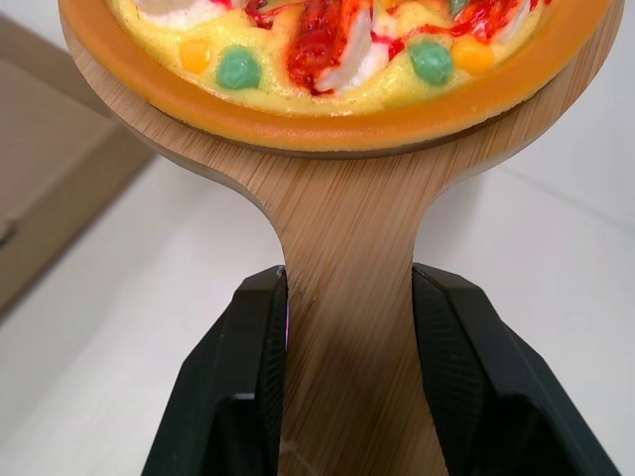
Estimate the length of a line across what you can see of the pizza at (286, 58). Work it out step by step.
Real size ≈ 9.5 cm
Endpoints: (154, 58), (507, 58)
Size in pixels = 507 − 154 = 353 px
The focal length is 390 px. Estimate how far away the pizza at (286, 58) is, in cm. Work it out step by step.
Depth = focal length × real size / size in pixels = 390 × 9.5 / 353 = 10.5 cm
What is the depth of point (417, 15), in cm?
9.9
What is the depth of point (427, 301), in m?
0.085
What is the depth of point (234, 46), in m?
0.102
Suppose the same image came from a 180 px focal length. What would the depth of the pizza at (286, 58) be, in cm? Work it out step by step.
Depth = focal length × real size / size in pixels = 180 × 9.5 / 353 = 4.8 cm
